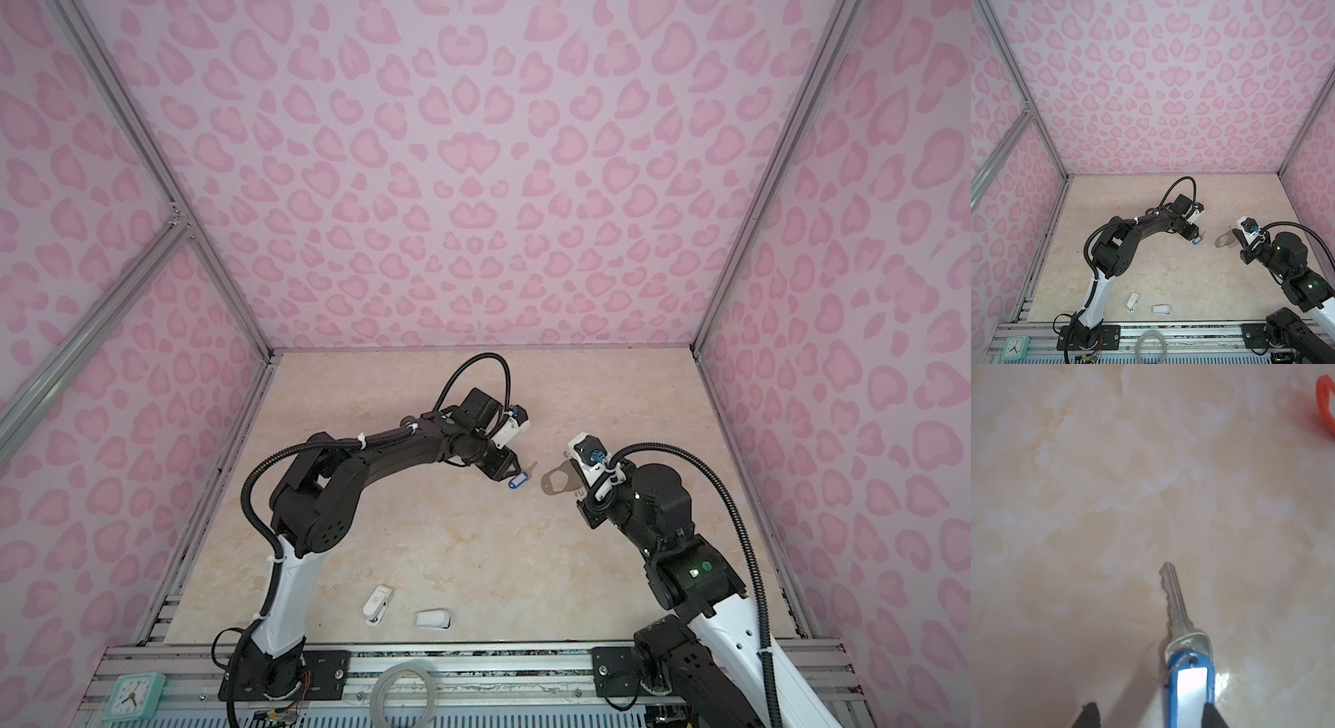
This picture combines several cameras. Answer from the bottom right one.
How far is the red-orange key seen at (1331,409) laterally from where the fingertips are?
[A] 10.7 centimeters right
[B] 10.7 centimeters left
A
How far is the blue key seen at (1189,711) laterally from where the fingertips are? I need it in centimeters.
2.0 centimeters right
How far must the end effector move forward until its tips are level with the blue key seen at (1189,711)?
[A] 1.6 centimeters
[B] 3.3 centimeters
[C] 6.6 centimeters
A
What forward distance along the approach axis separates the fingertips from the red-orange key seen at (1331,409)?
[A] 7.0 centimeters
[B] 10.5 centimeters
B
